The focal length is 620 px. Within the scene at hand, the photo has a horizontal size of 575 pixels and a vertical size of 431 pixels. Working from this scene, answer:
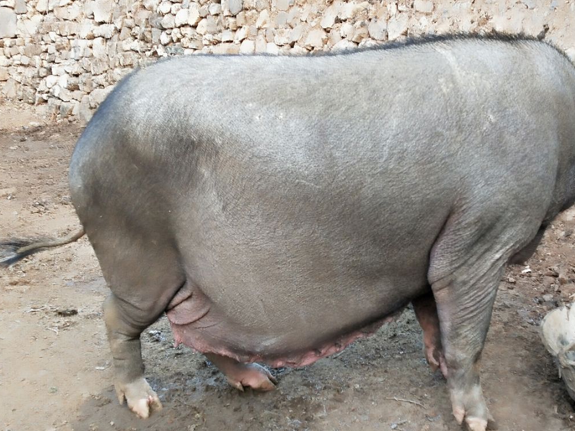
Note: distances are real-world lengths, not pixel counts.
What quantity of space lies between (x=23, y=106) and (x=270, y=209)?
39.0 feet

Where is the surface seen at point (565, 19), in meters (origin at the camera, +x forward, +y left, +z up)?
(4.86, -2.24, 1.58)

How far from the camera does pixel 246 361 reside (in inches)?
122

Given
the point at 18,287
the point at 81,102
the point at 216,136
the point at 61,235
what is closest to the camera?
the point at 216,136

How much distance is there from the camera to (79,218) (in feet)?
9.53

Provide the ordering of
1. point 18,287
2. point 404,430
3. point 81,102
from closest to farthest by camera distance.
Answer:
point 404,430
point 18,287
point 81,102

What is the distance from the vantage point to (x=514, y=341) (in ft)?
12.4

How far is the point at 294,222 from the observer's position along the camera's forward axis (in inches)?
105

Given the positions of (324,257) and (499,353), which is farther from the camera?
(499,353)

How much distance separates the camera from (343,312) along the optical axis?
290 cm

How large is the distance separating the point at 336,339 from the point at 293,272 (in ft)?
1.74

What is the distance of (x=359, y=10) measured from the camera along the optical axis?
724 cm

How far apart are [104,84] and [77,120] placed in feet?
2.79

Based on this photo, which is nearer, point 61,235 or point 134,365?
point 134,365

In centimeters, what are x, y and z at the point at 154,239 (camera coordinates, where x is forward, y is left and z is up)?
(292, 61, -11)

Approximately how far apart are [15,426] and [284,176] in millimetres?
2109

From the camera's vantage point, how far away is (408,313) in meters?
4.49

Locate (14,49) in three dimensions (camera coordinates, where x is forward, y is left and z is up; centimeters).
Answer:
(1356, 563, 343)

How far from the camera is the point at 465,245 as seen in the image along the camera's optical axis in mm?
2771

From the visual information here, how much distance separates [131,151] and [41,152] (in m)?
8.08

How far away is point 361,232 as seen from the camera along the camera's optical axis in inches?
106

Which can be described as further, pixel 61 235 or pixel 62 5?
pixel 62 5

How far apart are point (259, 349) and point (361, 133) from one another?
117cm
